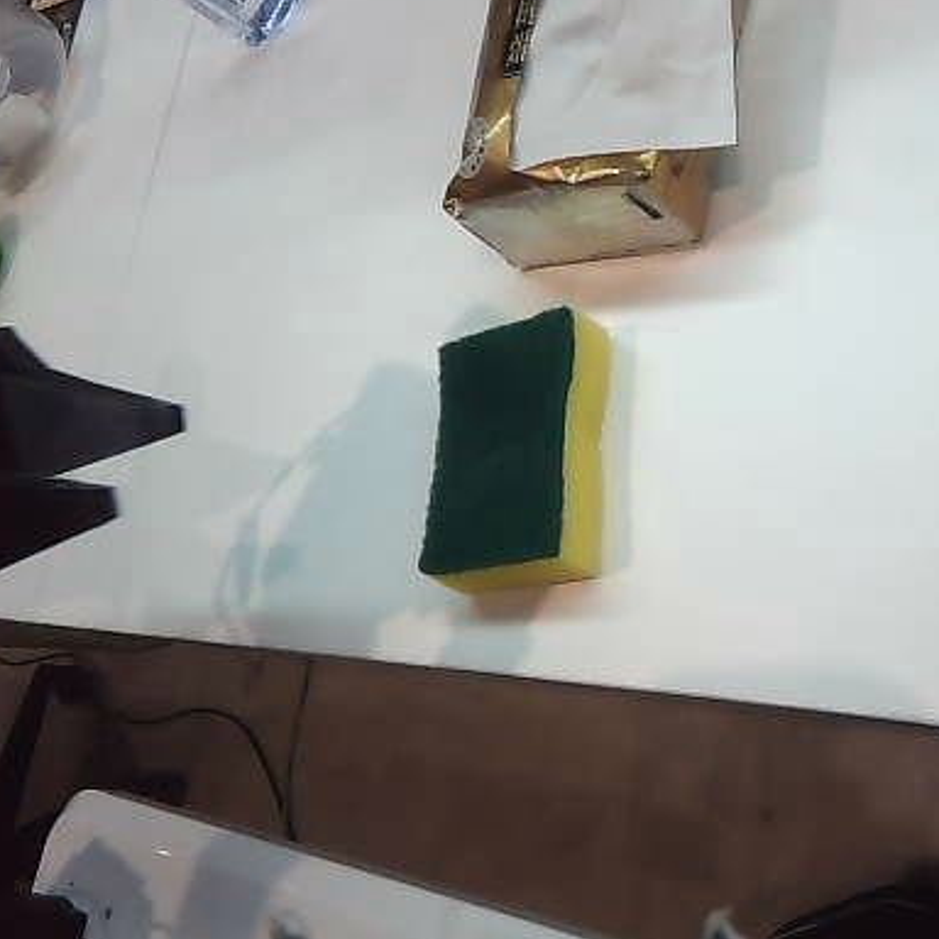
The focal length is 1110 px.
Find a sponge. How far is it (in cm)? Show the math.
Position in the image: (522, 387)
Edges: (508, 585), (521, 321)
Size in the image = √((521 − 508)² + (585 − 321)²) = 264 px
Actual size ≈ 10.7 cm
Distance = focal length × actual size ÷ size in the image = 1110 × 10.7 ÷ 264 = 45.0 cm
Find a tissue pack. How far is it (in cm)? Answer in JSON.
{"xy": [641, 201], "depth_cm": 41.6}
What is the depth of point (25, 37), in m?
0.85
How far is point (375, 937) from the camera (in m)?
0.44
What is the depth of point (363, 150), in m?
0.60
